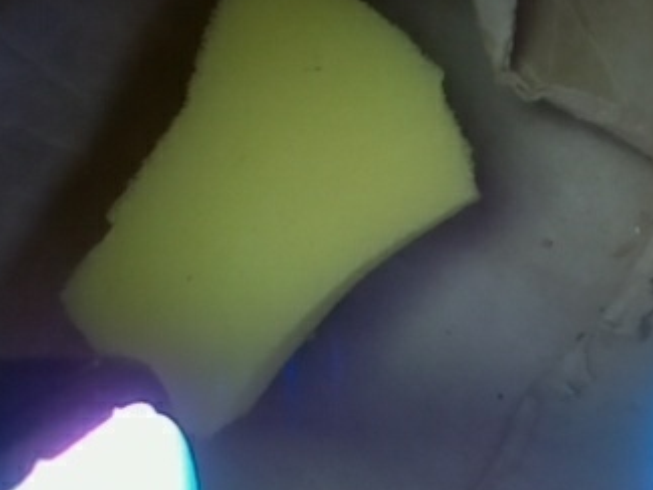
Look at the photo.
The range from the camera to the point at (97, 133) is 11.0 cm.
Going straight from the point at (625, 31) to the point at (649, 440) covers 6.6 cm.
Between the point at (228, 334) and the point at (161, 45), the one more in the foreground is the point at (228, 334).
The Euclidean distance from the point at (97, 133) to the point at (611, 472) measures 9.7 cm.
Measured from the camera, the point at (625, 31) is 10.2 cm away.
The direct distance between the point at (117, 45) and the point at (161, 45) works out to 0.7 cm.
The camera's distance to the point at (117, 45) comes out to 10.7 cm.
